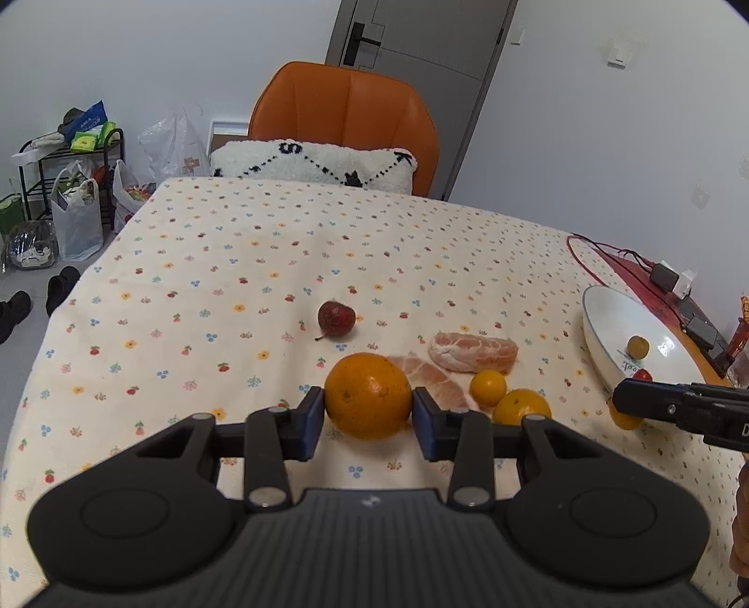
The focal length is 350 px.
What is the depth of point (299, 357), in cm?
21.5
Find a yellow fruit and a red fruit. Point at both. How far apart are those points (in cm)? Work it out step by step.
Yellow fruit: pixel (368, 393), depth ≈ 13.7 cm
Red fruit: pixel (336, 319), depth ≈ 22.6 cm
Difference across the image ≈ 3.5 cm
Depth difference = 22.6 - 13.7 = 8.9 cm
Straight-line distance = sqrt(difference across the image^2 + depth difference^2) = sqrt(3.5^2 + 8.9^2) = 9.6 cm
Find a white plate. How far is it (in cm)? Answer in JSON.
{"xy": [612, 317], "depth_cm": 34.1}
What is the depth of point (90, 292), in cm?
20.1
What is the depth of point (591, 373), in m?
0.277
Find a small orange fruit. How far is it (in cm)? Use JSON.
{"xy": [487, 389], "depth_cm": 20.8}
